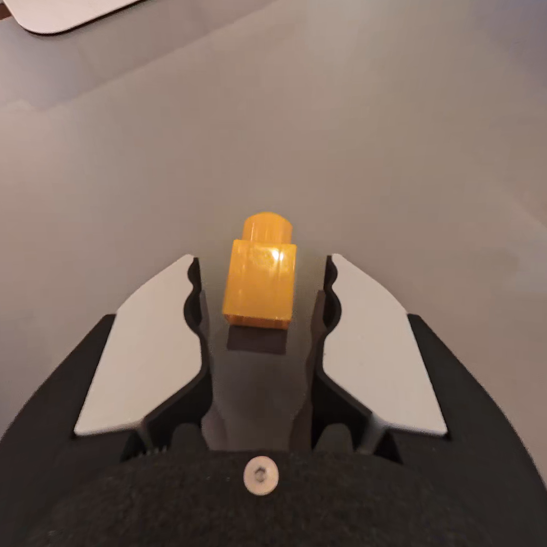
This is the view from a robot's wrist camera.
camera proximity the spot at pixel (469, 238) vs the spot at pixel (29, 31): the spot at pixel (469, 238)
camera proximity the spot at pixel (271, 536) vs the spot at pixel (305, 210): the spot at pixel (271, 536)
depth to the spot at pixel (165, 143): 19.2 cm
